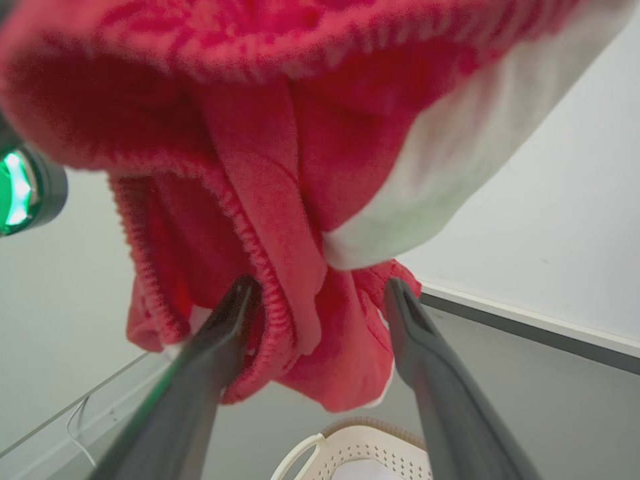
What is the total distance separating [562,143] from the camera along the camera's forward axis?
0.496 meters

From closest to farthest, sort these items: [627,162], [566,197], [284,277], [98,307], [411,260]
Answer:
[284,277] < [627,162] < [566,197] < [98,307] < [411,260]

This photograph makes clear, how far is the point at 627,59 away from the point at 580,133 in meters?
0.102

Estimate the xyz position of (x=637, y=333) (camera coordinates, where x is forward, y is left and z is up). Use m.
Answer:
(0.525, -0.552, -0.161)

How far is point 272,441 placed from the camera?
606 millimetres

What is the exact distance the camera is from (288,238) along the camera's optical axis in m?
0.085

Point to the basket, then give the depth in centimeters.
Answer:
[368,449], 42.3 centimeters

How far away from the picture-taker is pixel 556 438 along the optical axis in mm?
475

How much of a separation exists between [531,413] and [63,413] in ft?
2.788

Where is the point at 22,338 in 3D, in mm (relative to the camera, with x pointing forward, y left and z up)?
(521, 499, -164)

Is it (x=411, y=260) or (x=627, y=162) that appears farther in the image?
(x=411, y=260)

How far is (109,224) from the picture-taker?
0.615 metres

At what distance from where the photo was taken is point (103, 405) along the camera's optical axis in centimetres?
61.7

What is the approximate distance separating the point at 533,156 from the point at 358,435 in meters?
0.511

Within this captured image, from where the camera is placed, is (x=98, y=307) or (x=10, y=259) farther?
(x=98, y=307)

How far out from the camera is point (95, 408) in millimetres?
606

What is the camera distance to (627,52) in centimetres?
40.1

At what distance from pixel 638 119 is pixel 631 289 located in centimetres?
27.3
